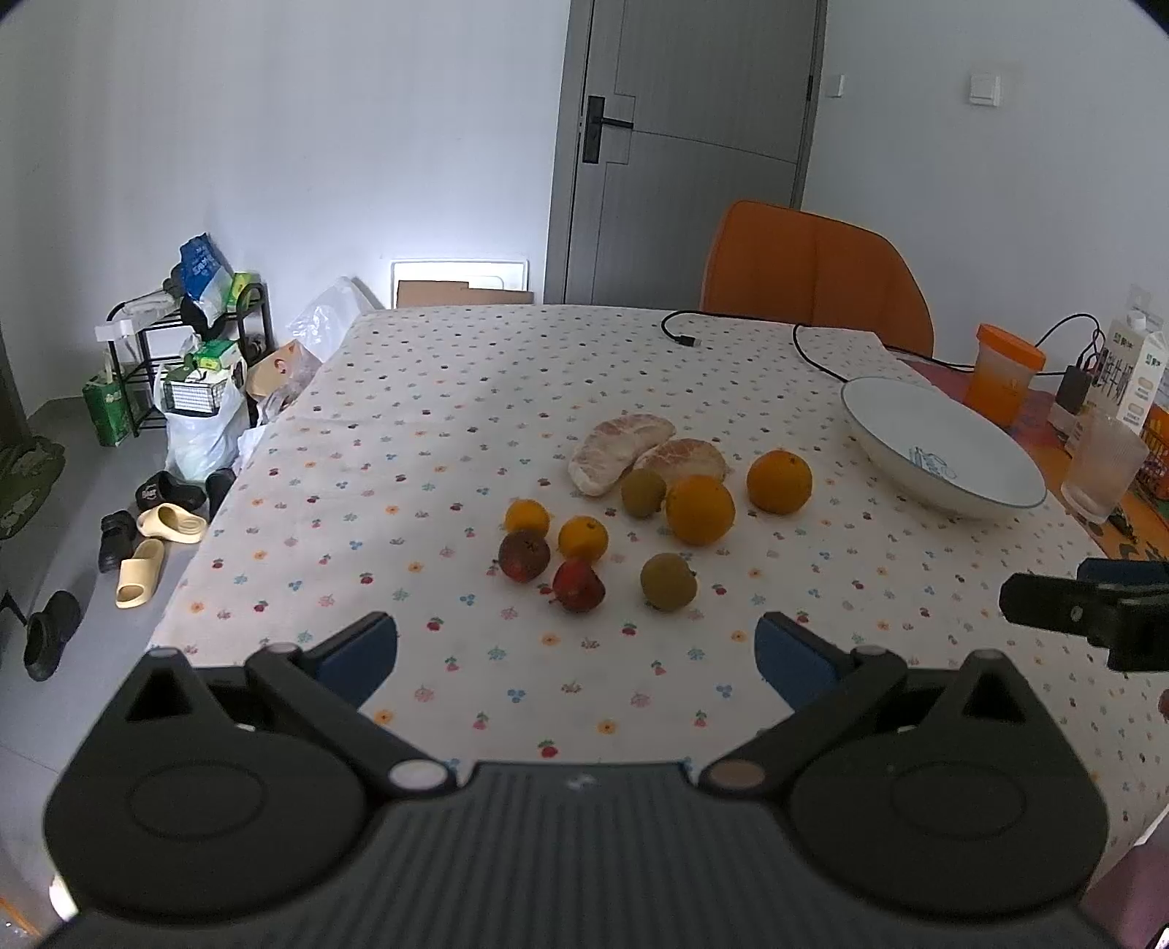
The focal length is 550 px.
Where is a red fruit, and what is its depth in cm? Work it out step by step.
Location: (578, 588)
Edge pixels: (561, 565), (592, 608)
Apparent size = √((592 - 561)² + (608 - 565)²) = 53 px
True size ≈ 2.5 cm
Distance = focal length · true size / apparent size = 550 · 2.5 / 53 = 25.9 cm
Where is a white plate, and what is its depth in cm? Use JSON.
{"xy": [935, 446], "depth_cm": 43.1}
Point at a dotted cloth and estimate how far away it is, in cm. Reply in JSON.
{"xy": [379, 489], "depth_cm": 31.6}
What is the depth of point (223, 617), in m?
0.22
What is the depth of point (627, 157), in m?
1.54
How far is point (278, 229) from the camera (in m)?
1.50
